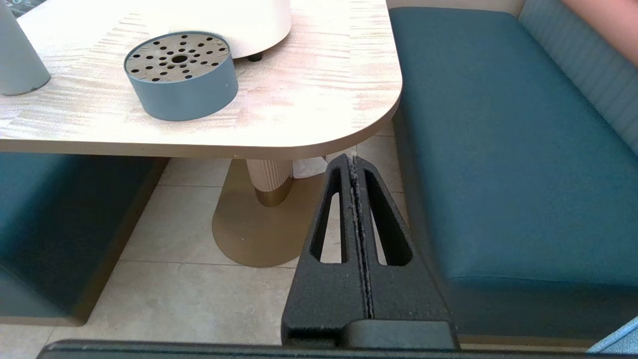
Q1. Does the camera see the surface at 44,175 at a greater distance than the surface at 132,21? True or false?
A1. true

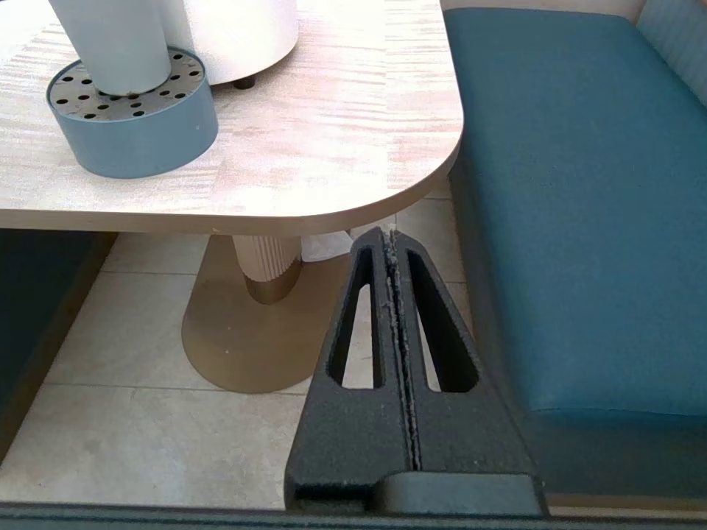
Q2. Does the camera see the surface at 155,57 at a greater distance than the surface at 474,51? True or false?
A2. false

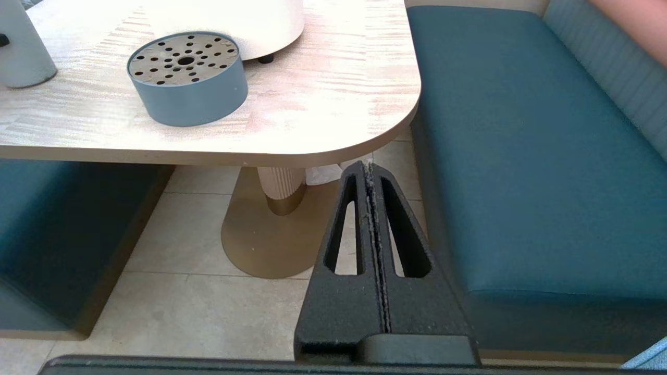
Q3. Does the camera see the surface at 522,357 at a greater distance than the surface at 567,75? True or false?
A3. false

